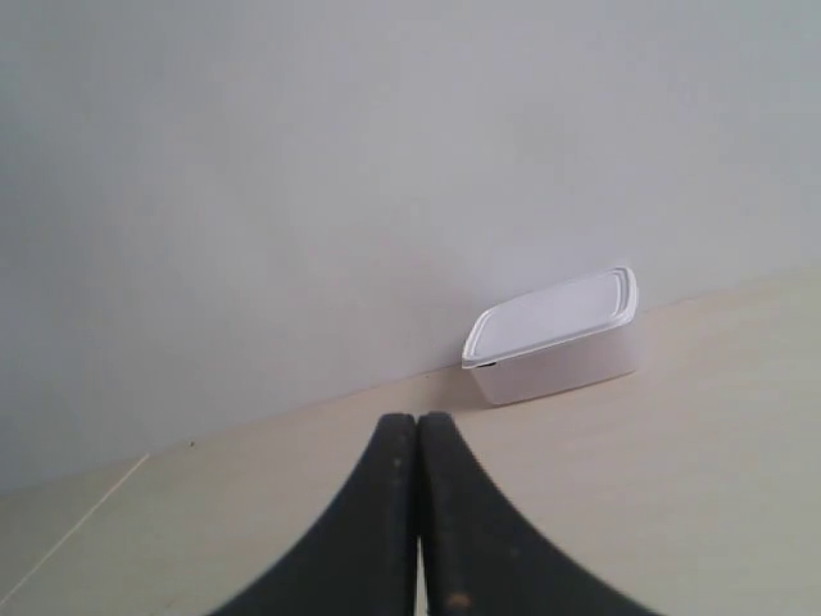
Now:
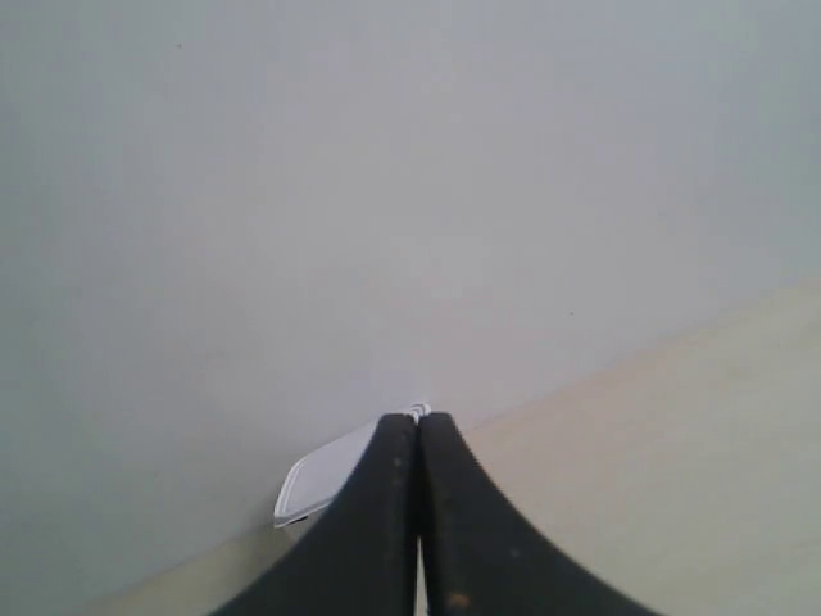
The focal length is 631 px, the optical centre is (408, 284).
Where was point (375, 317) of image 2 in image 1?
[584, 171]
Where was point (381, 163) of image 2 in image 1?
out of view
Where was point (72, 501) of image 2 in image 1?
[286, 319]
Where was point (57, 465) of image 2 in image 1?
[274, 286]
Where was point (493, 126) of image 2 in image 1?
out of view
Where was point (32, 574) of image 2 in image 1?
[253, 376]
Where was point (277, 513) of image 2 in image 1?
[466, 356]
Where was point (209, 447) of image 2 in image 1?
[405, 287]
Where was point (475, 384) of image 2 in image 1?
[690, 253]
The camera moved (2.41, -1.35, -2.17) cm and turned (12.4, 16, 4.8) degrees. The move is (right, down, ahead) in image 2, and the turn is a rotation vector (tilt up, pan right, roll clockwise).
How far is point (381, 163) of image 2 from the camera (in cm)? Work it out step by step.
Match in image 1: out of view, so can't triangulate
Depth by eye: about 63.4 cm
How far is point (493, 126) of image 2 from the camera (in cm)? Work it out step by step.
Match in image 1: out of view, so can't triangulate
Depth by eye: about 62.2 cm
